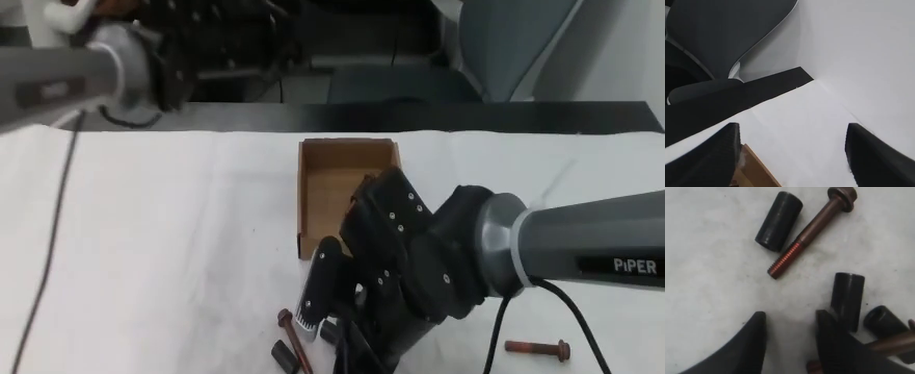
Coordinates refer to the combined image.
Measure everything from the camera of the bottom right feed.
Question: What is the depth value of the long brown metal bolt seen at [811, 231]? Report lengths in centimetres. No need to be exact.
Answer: It's 12 cm away.

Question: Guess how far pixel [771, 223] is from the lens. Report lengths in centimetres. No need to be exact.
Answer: The depth is 12 cm.

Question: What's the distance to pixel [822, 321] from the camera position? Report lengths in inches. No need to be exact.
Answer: It's roughly 4 in from the lens.

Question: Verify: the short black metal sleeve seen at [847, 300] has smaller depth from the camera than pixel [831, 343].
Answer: no

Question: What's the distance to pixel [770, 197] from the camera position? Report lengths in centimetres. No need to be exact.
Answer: Around 13 cm.

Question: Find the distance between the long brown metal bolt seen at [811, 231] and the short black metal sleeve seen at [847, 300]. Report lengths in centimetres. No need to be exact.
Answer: Estimated: 5 cm.

